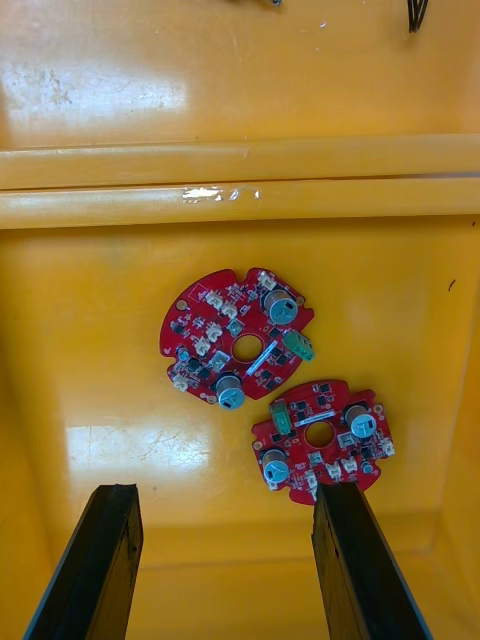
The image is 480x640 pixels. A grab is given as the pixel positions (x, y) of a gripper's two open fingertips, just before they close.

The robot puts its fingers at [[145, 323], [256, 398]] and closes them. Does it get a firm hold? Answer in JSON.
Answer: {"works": true}

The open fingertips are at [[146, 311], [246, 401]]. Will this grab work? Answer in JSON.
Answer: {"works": true}

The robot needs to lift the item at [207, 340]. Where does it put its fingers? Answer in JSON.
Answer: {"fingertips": [[184, 394], [310, 330]]}

